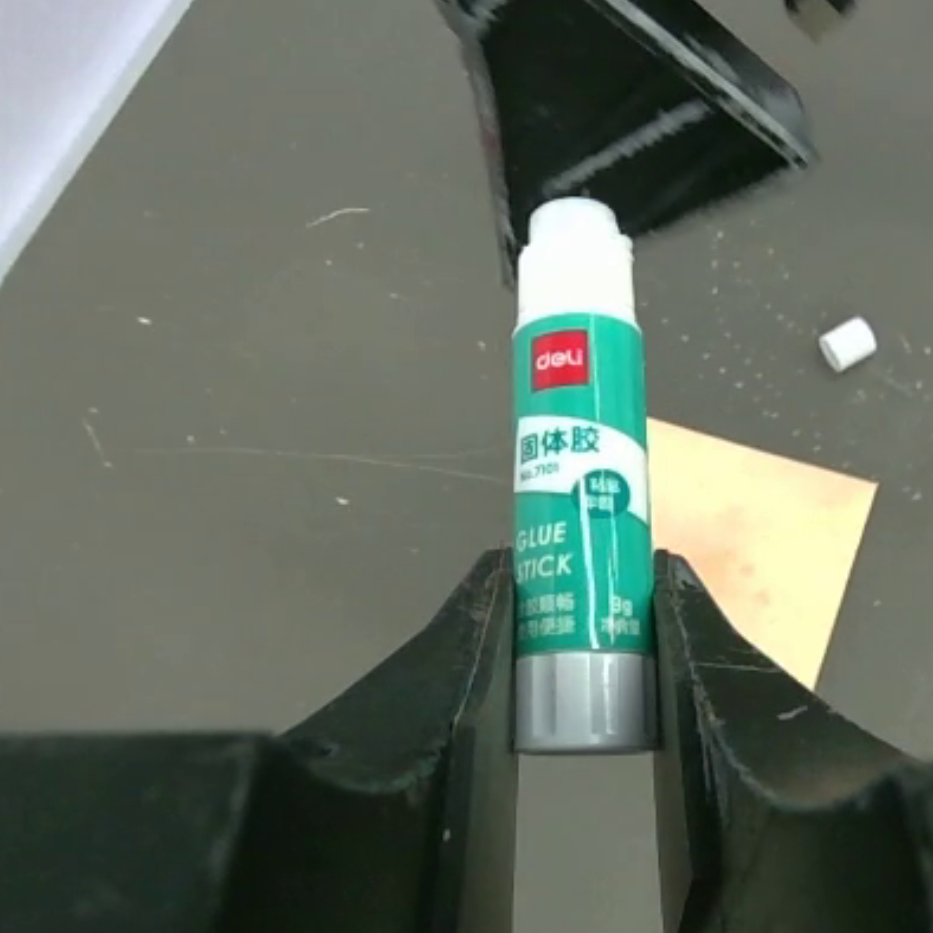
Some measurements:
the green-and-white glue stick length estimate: 0.083 m
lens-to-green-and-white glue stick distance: 0.125 m
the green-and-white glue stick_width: 0.019 m
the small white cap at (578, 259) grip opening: 0.018 m
